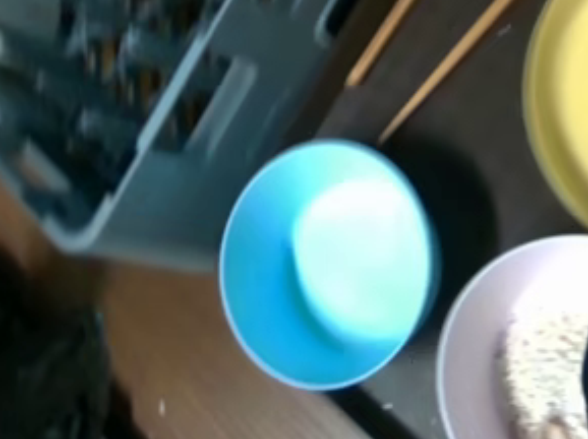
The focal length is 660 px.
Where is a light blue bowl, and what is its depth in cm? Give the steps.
Location: (328, 240)
Edge pixels: (243, 348), (407, 184)
Size in the image = √((407 - 243)² + (348 - 184)²) = 232 px
True size ≈ 12.2 cm
Distance = focal length · true size / size in the image = 660 · 12.2 / 232 = 34.7 cm
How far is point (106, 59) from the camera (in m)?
0.497
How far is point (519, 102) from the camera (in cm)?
34.6
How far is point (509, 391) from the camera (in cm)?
30.6
